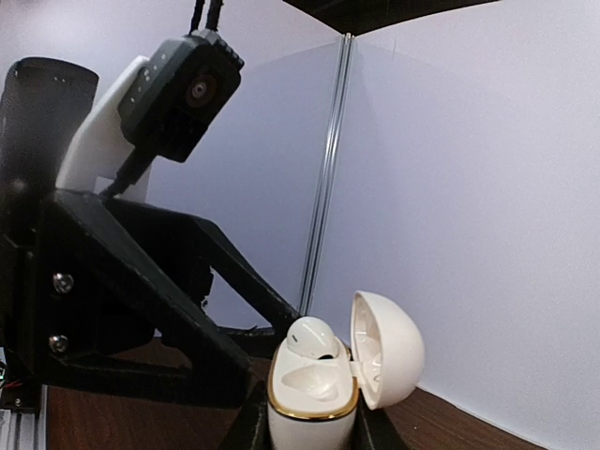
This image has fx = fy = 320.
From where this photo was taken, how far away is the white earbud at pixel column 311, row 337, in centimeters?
Depth: 8.8 centimeters.
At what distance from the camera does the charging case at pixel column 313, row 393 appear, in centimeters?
About 6.9 centimeters from the camera.
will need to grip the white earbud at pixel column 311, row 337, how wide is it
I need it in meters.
Probably around 0.014 meters.
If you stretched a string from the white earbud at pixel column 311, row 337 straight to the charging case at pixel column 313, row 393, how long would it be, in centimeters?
Around 2.1 centimeters.
